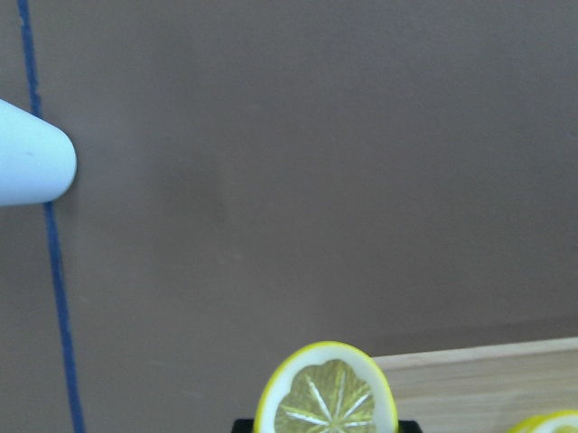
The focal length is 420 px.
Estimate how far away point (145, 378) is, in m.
0.292
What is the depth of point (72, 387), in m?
0.305
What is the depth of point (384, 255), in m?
0.257
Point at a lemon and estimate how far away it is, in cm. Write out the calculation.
Position in the image: (328, 388)
Opposite edges: (265, 387), (388, 387)
Span in pixels = 388 − 265 = 123 px
True span ≈ 3.9 cm
Depth = focal length × true span ÷ span in pixels = 420 × 3.9 ÷ 123 = 13.3 cm
